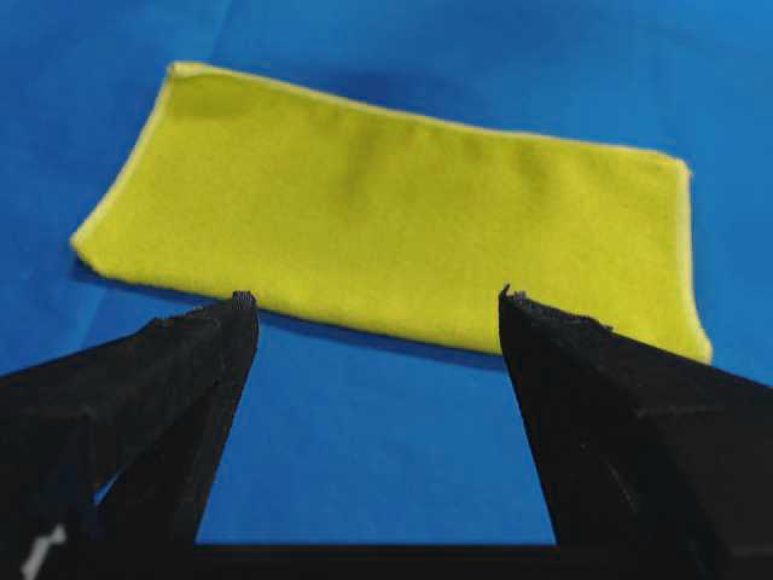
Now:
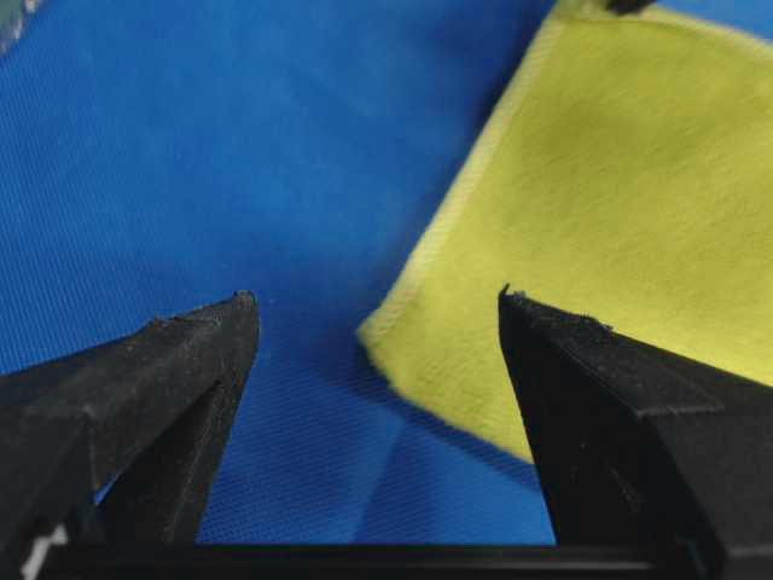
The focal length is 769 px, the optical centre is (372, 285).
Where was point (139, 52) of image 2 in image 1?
out of view
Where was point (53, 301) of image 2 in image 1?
out of view
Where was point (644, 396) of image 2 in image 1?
on the gripper
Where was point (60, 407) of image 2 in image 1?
on the gripper
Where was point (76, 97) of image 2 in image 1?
out of view
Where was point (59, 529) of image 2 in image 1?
on the gripper
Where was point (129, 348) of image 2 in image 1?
on the gripper
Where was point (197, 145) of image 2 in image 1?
out of view
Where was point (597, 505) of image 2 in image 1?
on the gripper
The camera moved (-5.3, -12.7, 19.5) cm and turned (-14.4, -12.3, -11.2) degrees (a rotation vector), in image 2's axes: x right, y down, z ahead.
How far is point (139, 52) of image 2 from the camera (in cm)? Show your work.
Match in image 1: out of view, so can't triangulate
Estimated depth ≈ 21.1 cm
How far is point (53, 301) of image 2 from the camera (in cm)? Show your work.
Match in image 1: out of view, so can't triangulate
Estimated depth ≈ 18.5 cm
